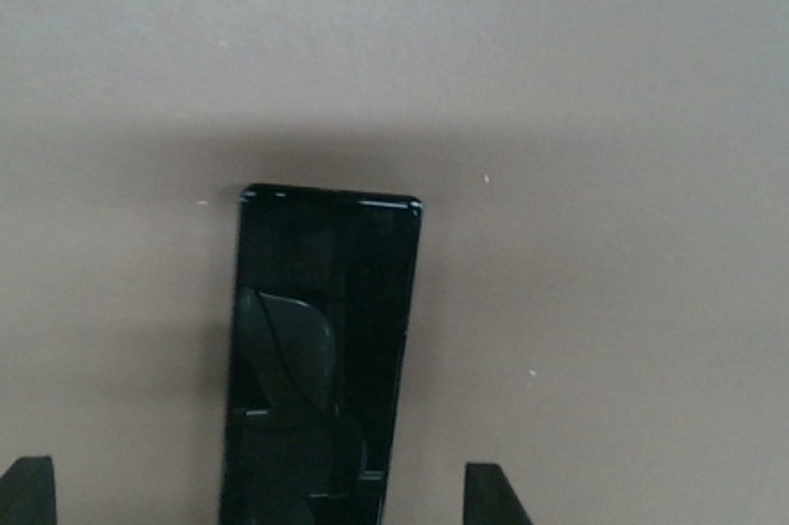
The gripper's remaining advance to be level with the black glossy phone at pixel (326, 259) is 11cm.
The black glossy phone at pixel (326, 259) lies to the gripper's right.
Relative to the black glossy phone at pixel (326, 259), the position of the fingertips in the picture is lower.
